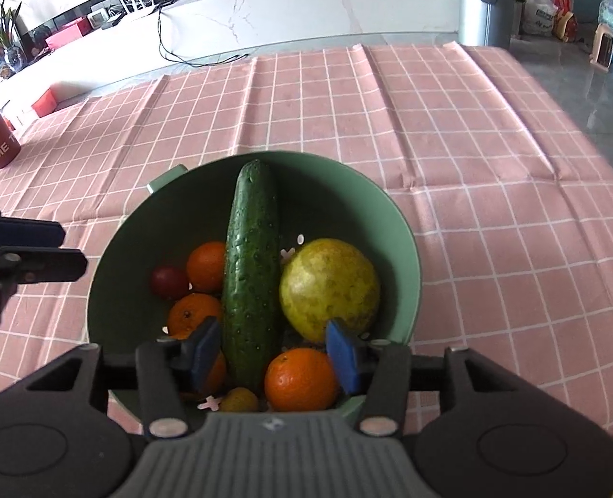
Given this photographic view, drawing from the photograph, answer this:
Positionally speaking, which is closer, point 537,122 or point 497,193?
point 497,193

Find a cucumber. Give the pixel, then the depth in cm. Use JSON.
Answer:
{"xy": [252, 262], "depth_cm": 22.1}

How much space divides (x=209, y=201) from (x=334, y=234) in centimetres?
9.4

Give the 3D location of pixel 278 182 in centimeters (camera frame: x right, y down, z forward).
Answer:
(-2.0, -4.8, 25.2)

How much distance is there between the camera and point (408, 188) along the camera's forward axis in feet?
1.04

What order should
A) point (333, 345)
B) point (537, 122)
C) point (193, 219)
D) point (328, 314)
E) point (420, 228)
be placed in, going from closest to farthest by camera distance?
point (333, 345)
point (328, 314)
point (193, 219)
point (420, 228)
point (537, 122)

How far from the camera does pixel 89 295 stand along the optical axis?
0.619 feet

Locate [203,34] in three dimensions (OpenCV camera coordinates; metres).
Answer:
(-0.475, -1.029, 1.444)

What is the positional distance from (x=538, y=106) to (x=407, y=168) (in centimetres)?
25.2

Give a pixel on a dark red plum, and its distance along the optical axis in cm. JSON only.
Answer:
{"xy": [168, 281], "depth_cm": 24.2}

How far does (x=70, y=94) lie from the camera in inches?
62.17

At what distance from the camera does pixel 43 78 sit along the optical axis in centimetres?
146.4

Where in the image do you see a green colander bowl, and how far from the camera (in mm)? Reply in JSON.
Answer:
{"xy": [414, 252], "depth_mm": 184}

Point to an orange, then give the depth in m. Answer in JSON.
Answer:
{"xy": [302, 379], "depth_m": 0.188}

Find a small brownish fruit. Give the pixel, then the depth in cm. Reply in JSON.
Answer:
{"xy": [240, 400], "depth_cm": 19.6}

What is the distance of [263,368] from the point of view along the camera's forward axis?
213 mm

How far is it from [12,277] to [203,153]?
11.52 inches

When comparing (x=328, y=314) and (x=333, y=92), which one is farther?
(x=333, y=92)

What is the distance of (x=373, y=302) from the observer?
209mm

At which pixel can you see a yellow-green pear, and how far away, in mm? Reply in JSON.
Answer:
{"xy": [330, 286], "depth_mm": 200}

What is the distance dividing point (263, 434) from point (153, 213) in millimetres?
216

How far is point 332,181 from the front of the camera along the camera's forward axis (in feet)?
0.78

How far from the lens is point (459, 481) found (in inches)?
1.70
